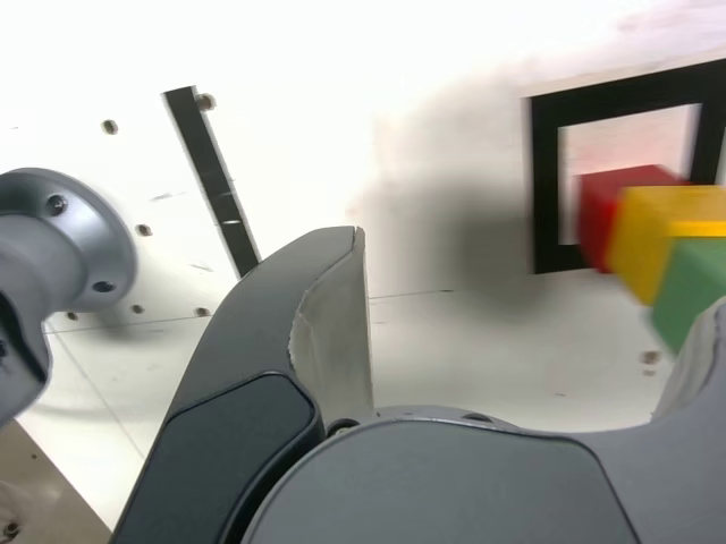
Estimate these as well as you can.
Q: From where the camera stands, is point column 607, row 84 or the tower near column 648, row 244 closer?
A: The tower near column 648, row 244
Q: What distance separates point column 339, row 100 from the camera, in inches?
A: 9.3 in
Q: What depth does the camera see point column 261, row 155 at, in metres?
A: 0.256 m
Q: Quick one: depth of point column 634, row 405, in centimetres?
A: 32.2 cm
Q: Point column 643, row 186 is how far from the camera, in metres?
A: 0.214 m
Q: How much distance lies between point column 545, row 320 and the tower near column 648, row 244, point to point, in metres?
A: 0.120 m
